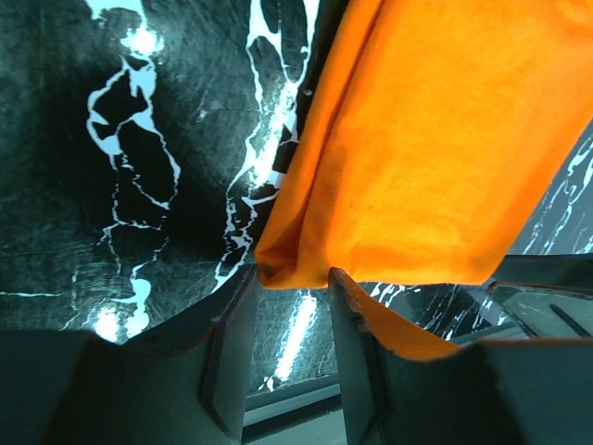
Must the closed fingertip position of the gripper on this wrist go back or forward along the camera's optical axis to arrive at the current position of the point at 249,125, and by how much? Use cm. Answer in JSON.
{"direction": "back", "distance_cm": 2.5}

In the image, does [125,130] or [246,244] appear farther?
[246,244]

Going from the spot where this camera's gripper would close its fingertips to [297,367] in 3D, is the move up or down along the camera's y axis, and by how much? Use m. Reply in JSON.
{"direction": "down", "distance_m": 0.065}

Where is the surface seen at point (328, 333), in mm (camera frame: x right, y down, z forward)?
(18, 64, 215)

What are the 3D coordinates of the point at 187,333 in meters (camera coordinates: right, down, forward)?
(-0.023, 0.022, 0.075)

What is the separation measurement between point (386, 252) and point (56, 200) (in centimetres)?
14.3

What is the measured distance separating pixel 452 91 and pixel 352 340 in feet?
0.39

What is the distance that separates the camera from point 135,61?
97 mm

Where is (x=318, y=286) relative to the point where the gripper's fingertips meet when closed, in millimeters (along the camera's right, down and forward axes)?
(11, 7, 10)

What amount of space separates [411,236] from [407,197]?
1.09 inches

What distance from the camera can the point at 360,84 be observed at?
0.13 metres

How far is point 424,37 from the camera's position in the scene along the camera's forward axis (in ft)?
0.43

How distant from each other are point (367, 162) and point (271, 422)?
0.18 metres

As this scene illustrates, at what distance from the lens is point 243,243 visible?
0.15 m

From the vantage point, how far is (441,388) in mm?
44

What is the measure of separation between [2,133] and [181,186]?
0.05m

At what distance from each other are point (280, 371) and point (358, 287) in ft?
0.39

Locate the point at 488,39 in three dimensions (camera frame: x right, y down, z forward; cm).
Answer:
(8.0, -7.8, 14.9)

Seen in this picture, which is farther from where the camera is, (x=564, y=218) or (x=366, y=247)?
(x=564, y=218)

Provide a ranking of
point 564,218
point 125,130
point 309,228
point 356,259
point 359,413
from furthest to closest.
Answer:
point 564,218, point 356,259, point 309,228, point 125,130, point 359,413

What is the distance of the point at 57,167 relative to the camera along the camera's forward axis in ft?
0.33

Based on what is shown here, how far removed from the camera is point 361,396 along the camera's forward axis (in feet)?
0.26

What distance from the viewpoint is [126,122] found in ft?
0.34

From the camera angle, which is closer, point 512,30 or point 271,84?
point 271,84

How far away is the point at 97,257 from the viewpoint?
0.12m

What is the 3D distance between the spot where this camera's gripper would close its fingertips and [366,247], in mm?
45

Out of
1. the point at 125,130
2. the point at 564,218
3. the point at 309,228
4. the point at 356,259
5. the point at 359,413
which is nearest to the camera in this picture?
the point at 359,413
